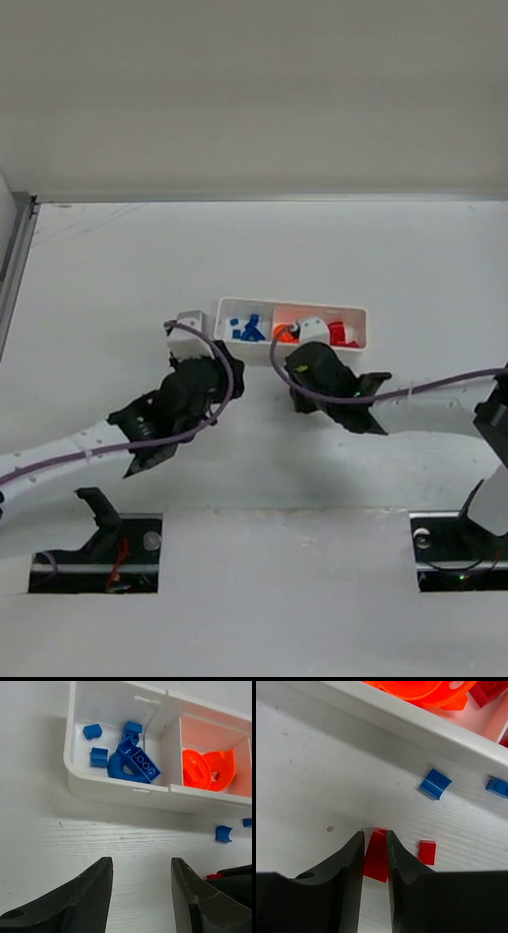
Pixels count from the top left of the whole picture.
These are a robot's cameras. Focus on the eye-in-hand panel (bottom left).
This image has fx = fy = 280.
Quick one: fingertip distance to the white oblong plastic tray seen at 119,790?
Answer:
9.4 cm
